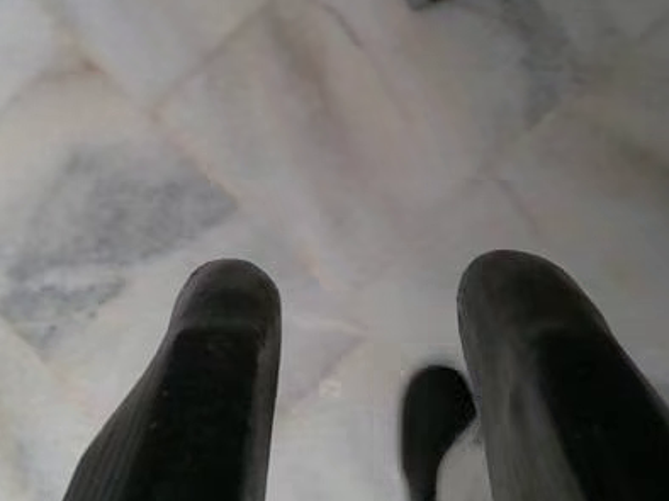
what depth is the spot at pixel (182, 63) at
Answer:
The spot at pixel (182, 63) sits about 67.2 cm away.
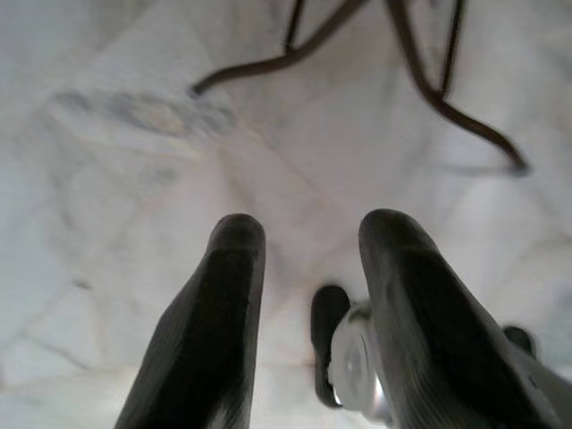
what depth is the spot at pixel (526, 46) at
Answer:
The spot at pixel (526, 46) sits about 85.9 cm away.
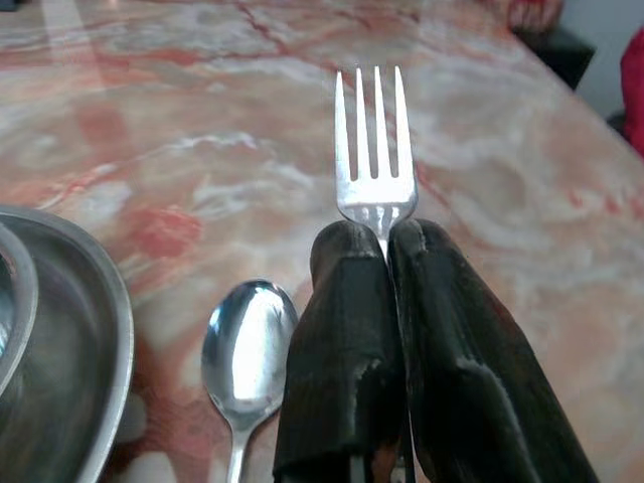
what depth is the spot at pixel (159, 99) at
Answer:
The spot at pixel (159, 99) sits about 32.6 cm away.
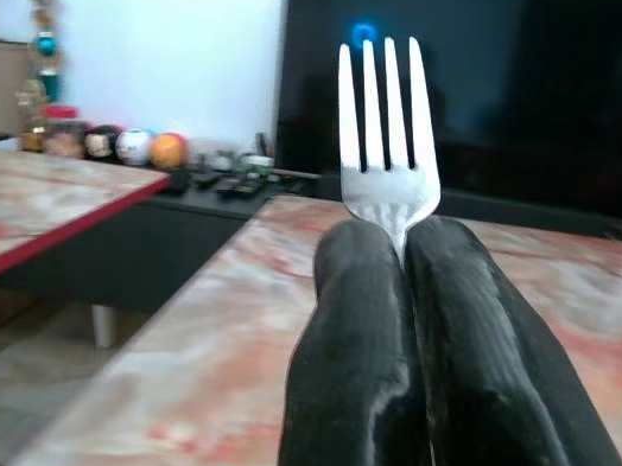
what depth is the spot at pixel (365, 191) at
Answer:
The spot at pixel (365, 191) sits about 11.0 cm away.
